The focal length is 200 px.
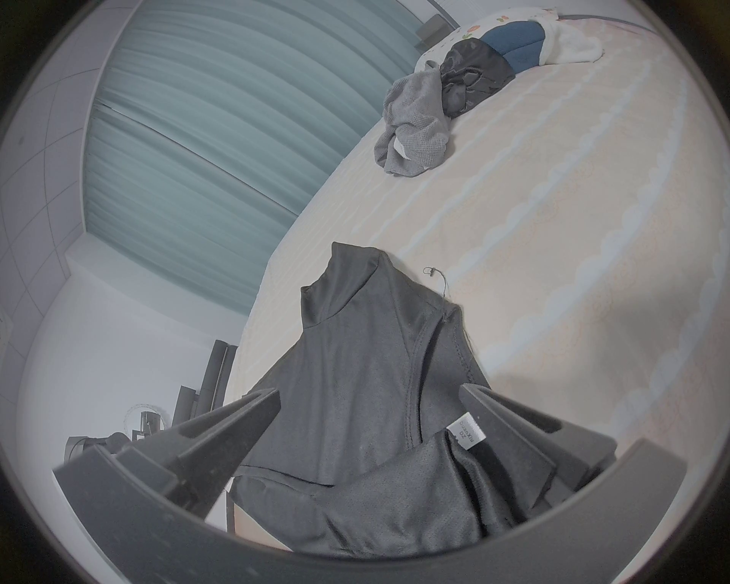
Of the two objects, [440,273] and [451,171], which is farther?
[451,171]

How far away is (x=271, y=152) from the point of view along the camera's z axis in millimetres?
1099

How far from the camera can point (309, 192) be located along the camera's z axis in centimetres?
135.9

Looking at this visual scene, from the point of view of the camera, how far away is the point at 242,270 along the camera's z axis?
71.22 inches

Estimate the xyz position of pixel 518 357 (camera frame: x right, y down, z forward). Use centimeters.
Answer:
(9.7, 4.2, 10.2)

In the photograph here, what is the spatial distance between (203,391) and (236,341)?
2.291ft

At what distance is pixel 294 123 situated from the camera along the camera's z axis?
0.99m

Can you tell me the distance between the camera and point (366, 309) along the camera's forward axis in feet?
0.76

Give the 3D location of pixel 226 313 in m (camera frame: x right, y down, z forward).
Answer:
(-1.721, 0.263, 2.140)

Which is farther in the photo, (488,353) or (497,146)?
(497,146)

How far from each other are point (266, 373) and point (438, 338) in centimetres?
41.2

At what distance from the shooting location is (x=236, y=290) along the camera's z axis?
201.0 cm

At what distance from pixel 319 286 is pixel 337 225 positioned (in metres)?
0.20

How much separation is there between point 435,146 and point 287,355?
425mm

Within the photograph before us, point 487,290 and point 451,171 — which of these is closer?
point 487,290

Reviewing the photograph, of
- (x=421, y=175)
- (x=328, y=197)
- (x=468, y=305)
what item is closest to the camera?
(x=468, y=305)

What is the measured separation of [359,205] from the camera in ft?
1.38

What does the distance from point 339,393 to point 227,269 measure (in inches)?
83.37

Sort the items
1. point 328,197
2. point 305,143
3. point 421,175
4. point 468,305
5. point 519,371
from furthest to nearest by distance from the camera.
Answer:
point 305,143
point 328,197
point 421,175
point 468,305
point 519,371

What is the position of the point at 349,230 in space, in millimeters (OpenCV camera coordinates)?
(-31, -127, 398)

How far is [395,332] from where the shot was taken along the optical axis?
182 mm

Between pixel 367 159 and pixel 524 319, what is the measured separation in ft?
2.22

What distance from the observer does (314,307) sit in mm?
332
